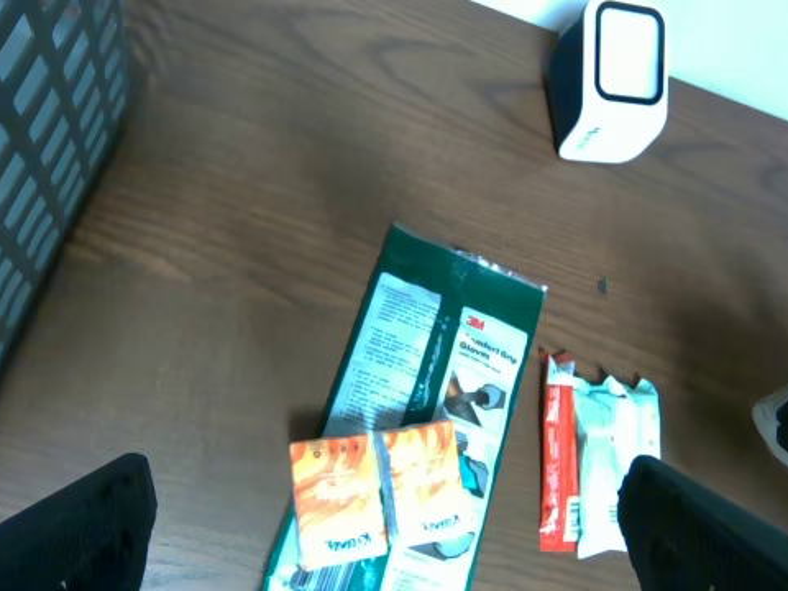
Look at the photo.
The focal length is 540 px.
Query: Aligning with the red packet at (560,508). Lateral correction? Vertical correction (cm)?
Result: right 13.2 centimetres, down 24.4 centimetres
Query: Distance the end effector must still advance to come level with the red packet at (560,508) (cm)?
Result: approx. 21.6 centimetres
Query: The green packet at (435,355), left of the hand or right of it?
Result: right
Query: The green packet at (435,355): how far in front of the fingers, along the direction the hand points (cm)?
Result: approx. 27.4 centimetres
